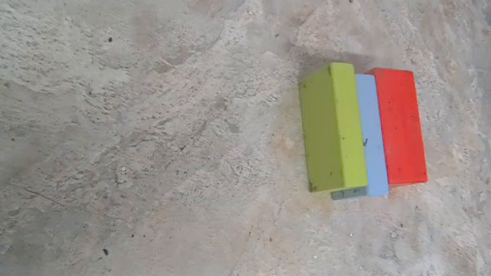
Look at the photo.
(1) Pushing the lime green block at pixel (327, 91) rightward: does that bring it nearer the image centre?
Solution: no
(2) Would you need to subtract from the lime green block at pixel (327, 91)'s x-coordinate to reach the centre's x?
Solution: yes
